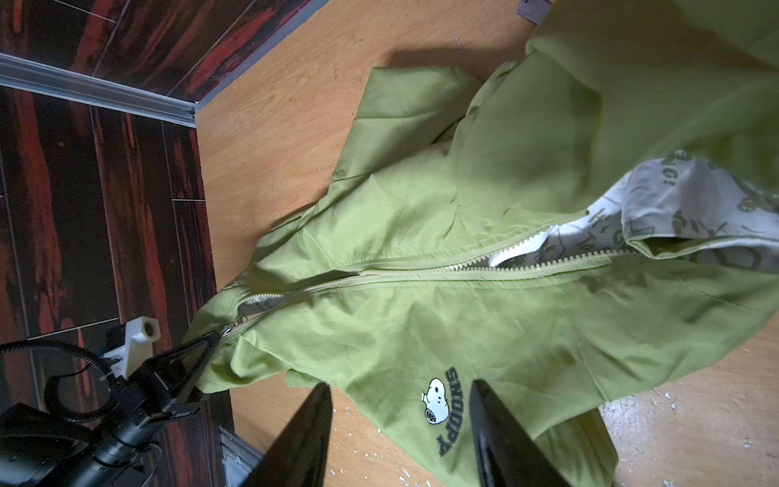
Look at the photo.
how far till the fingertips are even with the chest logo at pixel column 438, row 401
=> approximately 8.9 centimetres
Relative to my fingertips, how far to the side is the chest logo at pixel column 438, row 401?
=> 3.7 centimetres right
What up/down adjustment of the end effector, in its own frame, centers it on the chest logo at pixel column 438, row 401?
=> 13.3 centimetres down
